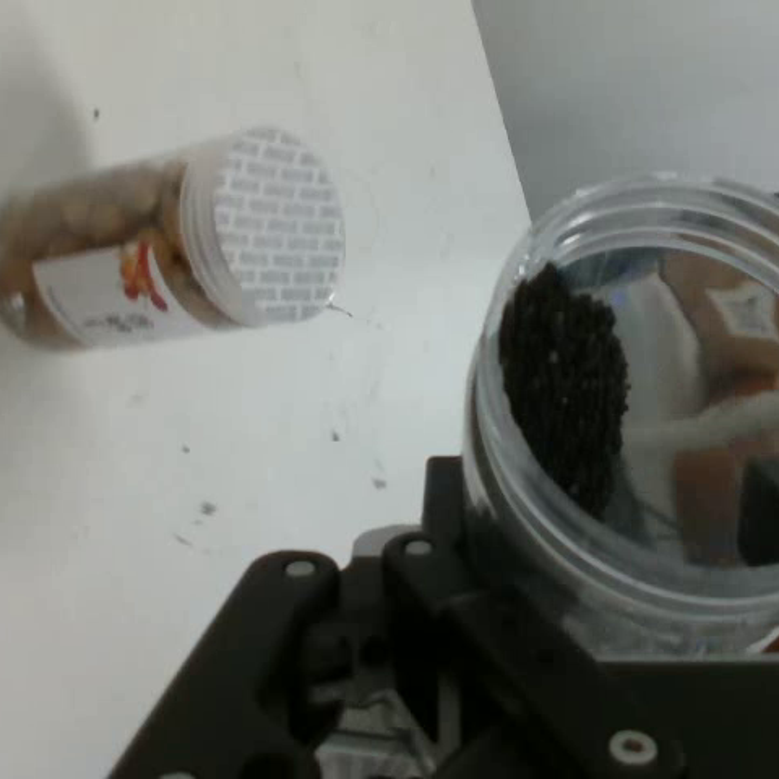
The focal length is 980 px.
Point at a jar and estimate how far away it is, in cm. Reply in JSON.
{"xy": [219, 234], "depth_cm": 30.1}
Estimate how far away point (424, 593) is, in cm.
12.9
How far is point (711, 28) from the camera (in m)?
0.931
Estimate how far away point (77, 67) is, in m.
0.404
